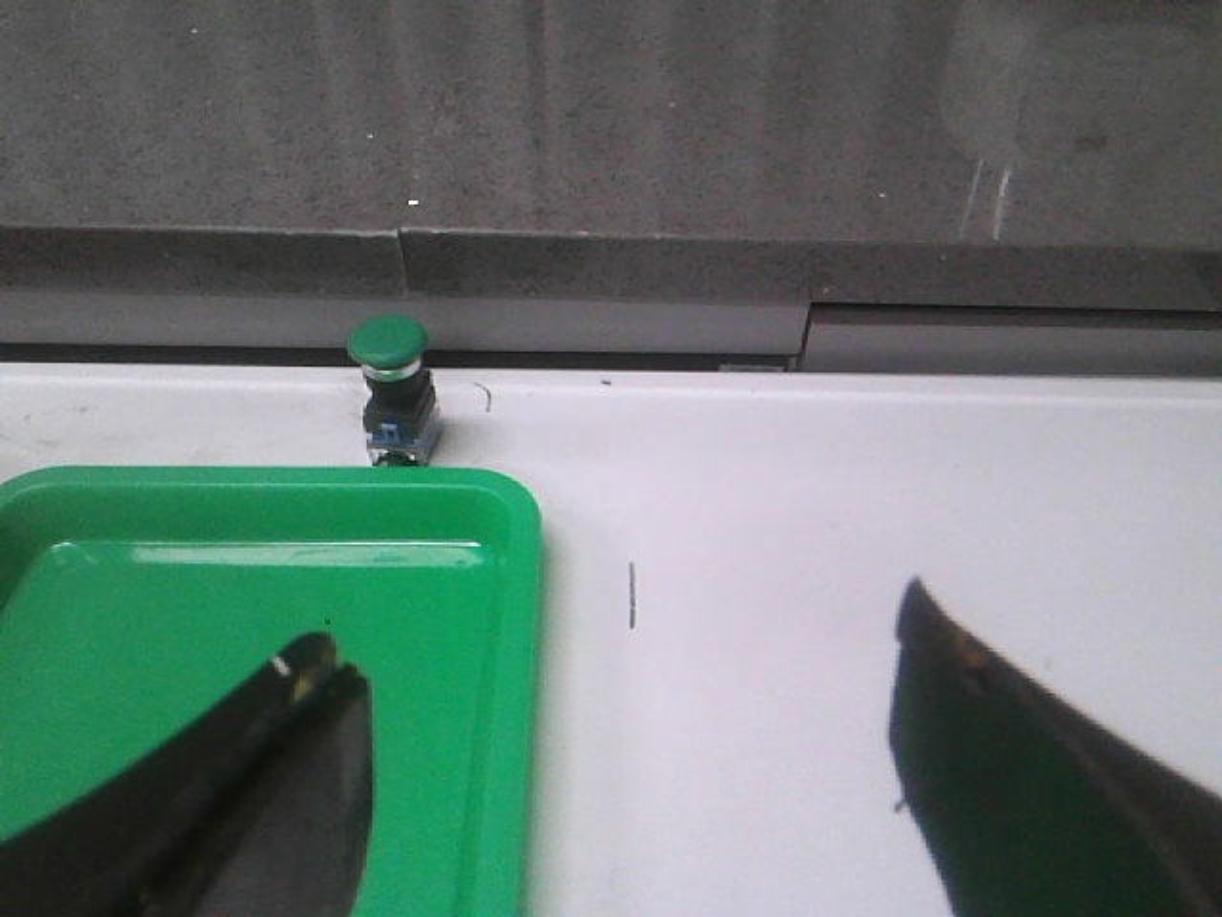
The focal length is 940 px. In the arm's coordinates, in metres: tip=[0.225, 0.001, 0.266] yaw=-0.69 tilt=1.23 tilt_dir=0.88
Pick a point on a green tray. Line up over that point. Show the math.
Green tray: pixel (155, 583)
Spot straight below the gripper: below the picture
Error right in the picture ~ -0.217 m
Error up in the picture ~ 0.224 m
Picture right, in the arm's axes = (cos(yaw), sin(yaw)) = (cos(-0.69), sin(-0.69)) = (0.771, -0.637)
Picture up, in the arm's axes = (-sin(yaw), cos(yaw)) = (0.637, 0.771)
Move = error right * picture right + error up * picture up = -0.217 * (0.771, -0.637) + 0.224 * (0.637, 0.771) = (-0.025, 0.311) m
New position = tip + move = (0.225, 0.001) + (-0.025, 0.311) = (0.200, 0.312) m
Distance to move = sqrt((-0.025)**2 + 0.311**2) = 0.312 m
Lined up to begin with (within 0.02 m)? 0.312 >= 0.02, so no
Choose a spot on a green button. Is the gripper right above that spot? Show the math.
Green button: pixel (388, 342)
Spot straight below the gripper: below the picture
Error right in the picture ~ -0.113 m
Error up in the picture ~ 0.311 m
Picture right, in the arm's axes = (cos(yaw), sin(yaw)) = (cos(-0.69), sin(-0.69)) = (0.771, -0.637)
Picture up, in the arm's axes = (-sin(yaw), cos(yaw)) = (0.637, 0.771)
Move = error right * picture right + error up * picture up = -0.113 * (0.771, -0.637) + 0.311 * (0.637, 0.771) = (0.111, 0.312) m
New position = tip + move = (0.225, 0.001) + (0.111, 0.312) = (0.336, 0.313) m
Distance to move = sqrt(0.111**2 + 0.312**2) = 0.331 m
Lined up (within 0.02 m)? 0.331 >= 0.02, so no
